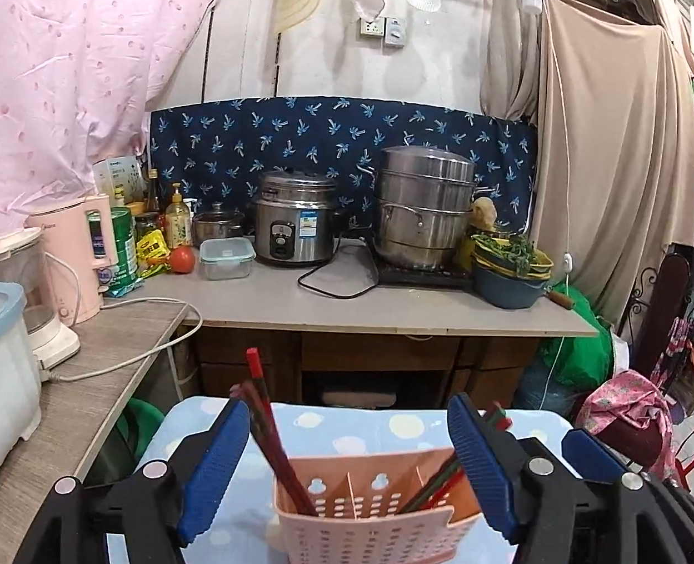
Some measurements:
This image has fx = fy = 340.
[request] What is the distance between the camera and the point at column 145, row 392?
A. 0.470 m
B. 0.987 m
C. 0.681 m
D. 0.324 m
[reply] C. 0.681 m
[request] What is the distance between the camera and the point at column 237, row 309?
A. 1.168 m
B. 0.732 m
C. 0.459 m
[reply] B. 0.732 m
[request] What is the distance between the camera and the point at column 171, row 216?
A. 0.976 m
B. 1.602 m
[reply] A. 0.976 m
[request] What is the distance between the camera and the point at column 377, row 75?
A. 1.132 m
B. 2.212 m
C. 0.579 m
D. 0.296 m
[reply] A. 1.132 m
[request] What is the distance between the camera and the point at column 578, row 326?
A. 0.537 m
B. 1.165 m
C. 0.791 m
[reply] C. 0.791 m
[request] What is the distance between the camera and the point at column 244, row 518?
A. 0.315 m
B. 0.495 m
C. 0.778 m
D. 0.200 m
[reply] A. 0.315 m
